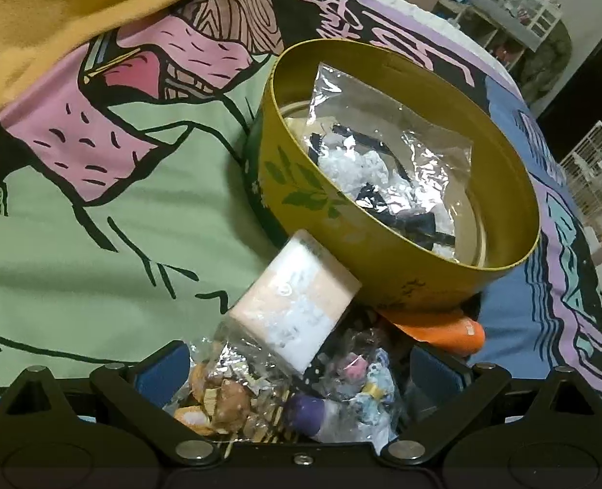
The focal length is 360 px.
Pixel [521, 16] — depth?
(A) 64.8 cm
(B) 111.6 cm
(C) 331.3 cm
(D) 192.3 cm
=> (D) 192.3 cm
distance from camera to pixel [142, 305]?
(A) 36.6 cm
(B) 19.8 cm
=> (B) 19.8 cm
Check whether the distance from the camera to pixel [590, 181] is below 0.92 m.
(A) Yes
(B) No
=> (B) No
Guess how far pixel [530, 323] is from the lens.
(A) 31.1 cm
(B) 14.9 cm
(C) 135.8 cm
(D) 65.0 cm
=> (A) 31.1 cm
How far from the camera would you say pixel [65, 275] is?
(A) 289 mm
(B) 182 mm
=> (B) 182 mm
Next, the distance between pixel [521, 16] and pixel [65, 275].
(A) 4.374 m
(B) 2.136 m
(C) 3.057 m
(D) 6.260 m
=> (C) 3.057 m
